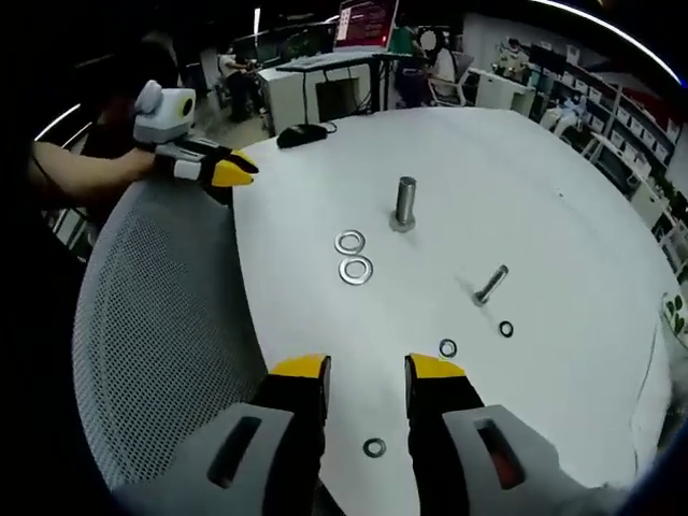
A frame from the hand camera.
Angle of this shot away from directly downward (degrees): 36 degrees
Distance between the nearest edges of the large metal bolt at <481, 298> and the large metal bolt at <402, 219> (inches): 4.1 inches
